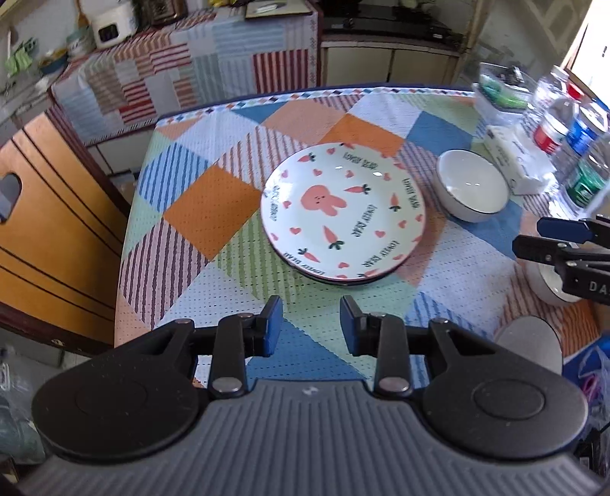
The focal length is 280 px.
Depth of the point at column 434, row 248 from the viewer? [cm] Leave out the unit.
35
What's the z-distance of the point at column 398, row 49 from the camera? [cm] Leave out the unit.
109
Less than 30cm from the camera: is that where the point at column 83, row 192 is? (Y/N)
N.
